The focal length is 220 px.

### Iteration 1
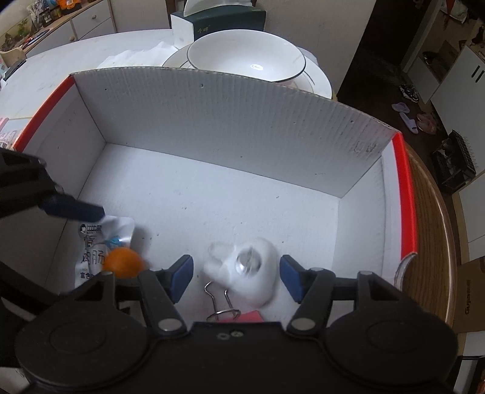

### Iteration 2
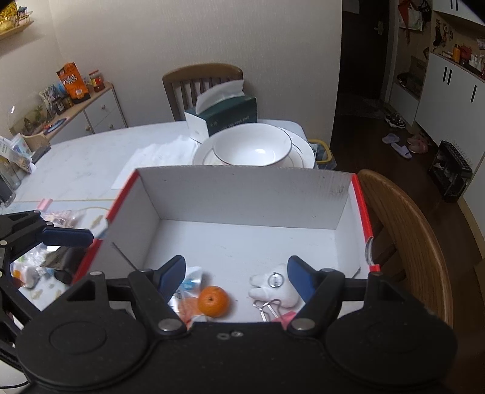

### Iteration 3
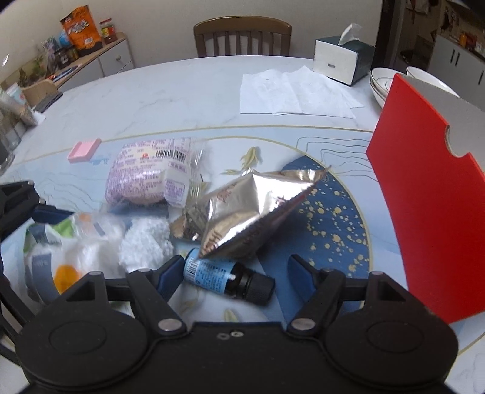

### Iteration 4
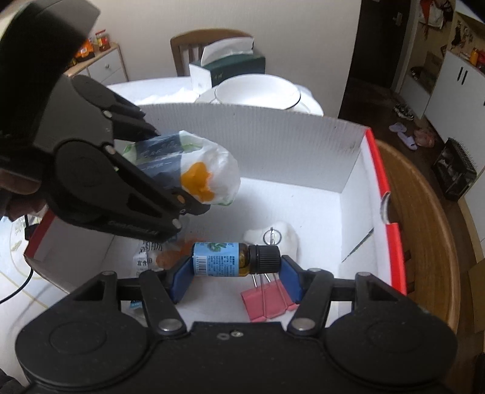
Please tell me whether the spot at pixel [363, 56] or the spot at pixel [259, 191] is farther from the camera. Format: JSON {"result": "spot at pixel [363, 56]"}
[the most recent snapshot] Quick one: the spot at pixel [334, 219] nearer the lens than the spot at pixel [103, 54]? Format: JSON {"result": true}
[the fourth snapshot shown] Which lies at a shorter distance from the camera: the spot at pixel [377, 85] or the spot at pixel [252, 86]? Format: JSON {"result": "spot at pixel [252, 86]"}
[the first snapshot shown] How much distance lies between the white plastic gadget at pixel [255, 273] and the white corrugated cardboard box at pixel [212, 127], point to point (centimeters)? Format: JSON {"result_cm": 11.8}
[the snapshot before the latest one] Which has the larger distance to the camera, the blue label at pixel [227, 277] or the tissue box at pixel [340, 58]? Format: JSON {"result": "tissue box"}
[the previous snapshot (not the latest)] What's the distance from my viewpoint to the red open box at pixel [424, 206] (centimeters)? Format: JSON {"result_cm": 13.0}
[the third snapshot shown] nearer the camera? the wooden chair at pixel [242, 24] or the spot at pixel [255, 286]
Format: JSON {"result": "spot at pixel [255, 286]"}
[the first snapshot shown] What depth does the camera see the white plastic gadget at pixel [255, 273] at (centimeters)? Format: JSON {"result_cm": 14.9}
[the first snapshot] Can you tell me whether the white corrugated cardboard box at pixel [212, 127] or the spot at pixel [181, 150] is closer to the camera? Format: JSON {"result": "white corrugated cardboard box at pixel [212, 127]"}
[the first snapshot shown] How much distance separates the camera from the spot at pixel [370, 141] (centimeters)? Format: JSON {"result_cm": 13.9}
